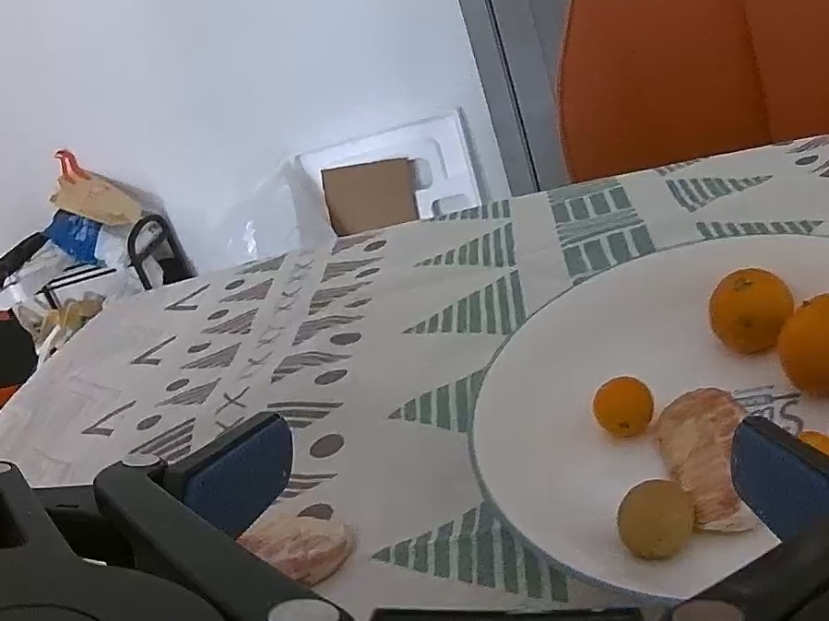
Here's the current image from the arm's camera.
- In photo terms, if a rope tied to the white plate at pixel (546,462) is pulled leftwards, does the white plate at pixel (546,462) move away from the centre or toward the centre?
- toward the centre
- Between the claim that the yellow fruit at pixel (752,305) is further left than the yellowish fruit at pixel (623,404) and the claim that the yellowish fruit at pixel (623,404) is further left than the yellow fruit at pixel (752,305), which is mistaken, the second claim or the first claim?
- the first claim
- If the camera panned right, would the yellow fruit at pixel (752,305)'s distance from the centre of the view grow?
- no
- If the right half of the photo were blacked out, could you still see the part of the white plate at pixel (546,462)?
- no
